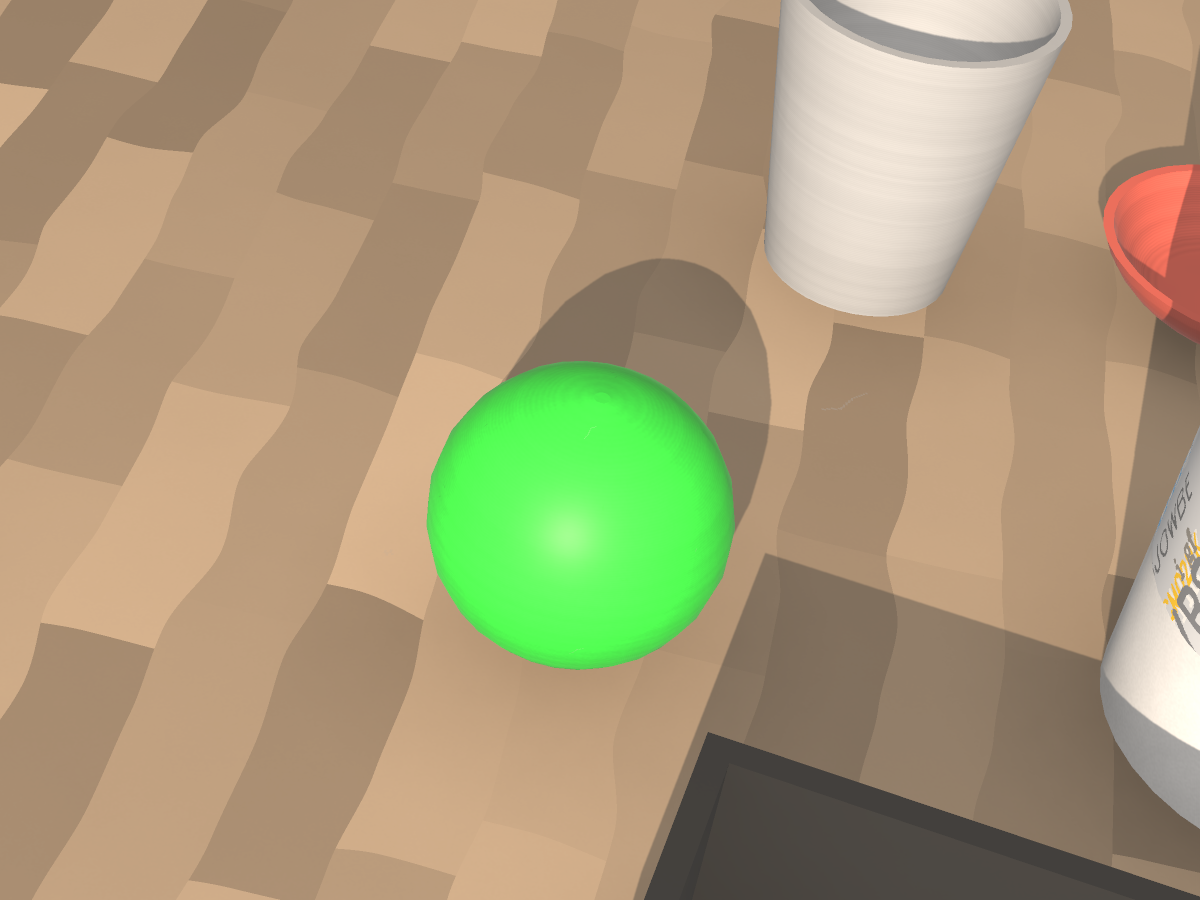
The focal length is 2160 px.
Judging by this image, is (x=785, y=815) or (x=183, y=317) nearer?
(x=785, y=815)

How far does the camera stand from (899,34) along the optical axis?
601 millimetres

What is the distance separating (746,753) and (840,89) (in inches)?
8.37

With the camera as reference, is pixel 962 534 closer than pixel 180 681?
No

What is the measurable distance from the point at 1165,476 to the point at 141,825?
279mm

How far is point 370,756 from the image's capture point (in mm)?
454

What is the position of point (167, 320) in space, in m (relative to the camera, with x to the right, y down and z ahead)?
(-0.110, -0.033, 0.552)

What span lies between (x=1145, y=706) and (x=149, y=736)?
0.704 ft

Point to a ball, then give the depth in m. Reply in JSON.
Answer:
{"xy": [580, 515], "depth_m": 0.436}

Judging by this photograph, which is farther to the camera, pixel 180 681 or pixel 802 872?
pixel 180 681

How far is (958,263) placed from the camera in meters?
0.619

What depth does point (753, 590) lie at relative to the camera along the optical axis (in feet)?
1.664

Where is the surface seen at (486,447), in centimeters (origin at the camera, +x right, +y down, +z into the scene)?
(-2.3, -0.1, 44.6)

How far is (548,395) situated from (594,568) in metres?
0.038

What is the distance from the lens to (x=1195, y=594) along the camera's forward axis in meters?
0.451

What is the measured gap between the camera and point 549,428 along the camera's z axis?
44.2 cm

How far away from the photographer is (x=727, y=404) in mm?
557

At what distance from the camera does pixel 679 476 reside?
444 millimetres
